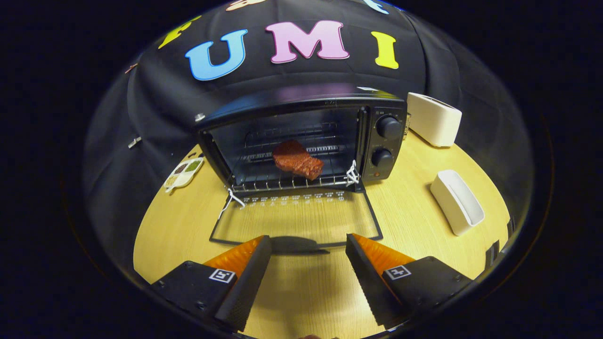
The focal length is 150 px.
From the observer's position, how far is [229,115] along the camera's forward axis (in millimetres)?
178

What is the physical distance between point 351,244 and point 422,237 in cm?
15.9

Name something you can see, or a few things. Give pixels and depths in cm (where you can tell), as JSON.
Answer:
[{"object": "white tray", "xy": [457, 202]}, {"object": "white toaster", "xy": [433, 118]}, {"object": "wooden table", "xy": [405, 221], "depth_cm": 20.8}, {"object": "toaster oven", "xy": [301, 136]}, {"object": "wire rack", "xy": [287, 181]}]

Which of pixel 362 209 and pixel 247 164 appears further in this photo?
pixel 247 164

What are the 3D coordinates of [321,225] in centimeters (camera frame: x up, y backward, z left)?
(-9.0, -22.9, -2.4)

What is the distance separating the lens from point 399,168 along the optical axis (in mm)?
309

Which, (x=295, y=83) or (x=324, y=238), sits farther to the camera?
(x=295, y=83)

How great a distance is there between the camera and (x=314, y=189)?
0.959ft

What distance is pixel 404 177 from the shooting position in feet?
0.936

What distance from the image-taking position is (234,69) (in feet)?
1.537

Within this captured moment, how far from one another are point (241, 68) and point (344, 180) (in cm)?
68.9

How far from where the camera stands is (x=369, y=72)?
1.816ft

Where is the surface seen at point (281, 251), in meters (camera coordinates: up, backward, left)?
(-0.126, -0.198, 0.036)

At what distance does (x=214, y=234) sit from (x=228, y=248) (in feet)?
0.160

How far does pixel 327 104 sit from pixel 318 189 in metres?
0.179

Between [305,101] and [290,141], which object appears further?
[290,141]

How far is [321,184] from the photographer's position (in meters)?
0.259

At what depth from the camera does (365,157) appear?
0.232 meters
